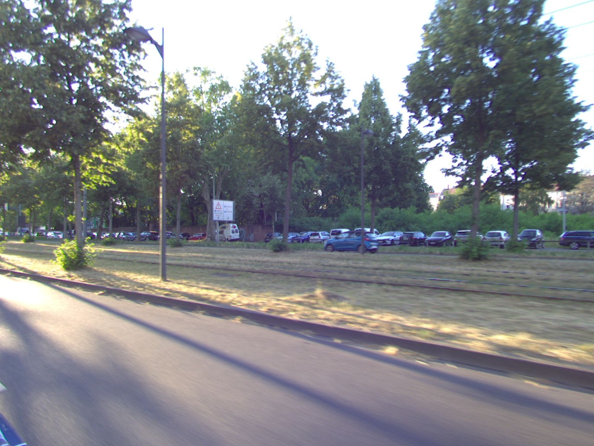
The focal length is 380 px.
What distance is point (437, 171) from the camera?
27021 millimetres

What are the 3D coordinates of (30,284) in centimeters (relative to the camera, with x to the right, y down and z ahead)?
(-743, 166, 1049)

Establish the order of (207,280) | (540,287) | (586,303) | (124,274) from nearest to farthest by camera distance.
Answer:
(586,303) → (540,287) → (207,280) → (124,274)

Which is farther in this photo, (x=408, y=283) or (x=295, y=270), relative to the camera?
(x=295, y=270)

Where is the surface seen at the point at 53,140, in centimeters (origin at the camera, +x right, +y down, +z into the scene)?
(-674, -223, 1043)

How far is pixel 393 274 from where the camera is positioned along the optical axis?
1164 centimetres

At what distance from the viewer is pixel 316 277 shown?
11026 mm

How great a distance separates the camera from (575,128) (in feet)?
42.5

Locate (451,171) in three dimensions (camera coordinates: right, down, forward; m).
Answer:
(10.77, -3.45, 26.76)

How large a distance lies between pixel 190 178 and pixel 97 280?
63.1 ft

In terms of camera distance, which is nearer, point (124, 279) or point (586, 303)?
point (586, 303)

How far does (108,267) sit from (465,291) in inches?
474

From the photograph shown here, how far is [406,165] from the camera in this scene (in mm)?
26832

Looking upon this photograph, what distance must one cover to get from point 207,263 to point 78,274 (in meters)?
5.12

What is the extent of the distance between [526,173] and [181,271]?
22.1 metres

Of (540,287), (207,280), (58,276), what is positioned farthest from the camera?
(58,276)

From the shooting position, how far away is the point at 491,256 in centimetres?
1489

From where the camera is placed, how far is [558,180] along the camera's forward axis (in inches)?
897

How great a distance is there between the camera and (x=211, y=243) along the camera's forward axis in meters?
45.3

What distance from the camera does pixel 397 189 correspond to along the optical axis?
28.9 metres

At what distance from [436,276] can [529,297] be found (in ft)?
11.6

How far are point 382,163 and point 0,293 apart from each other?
23.2 meters

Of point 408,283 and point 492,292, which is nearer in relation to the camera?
point 492,292
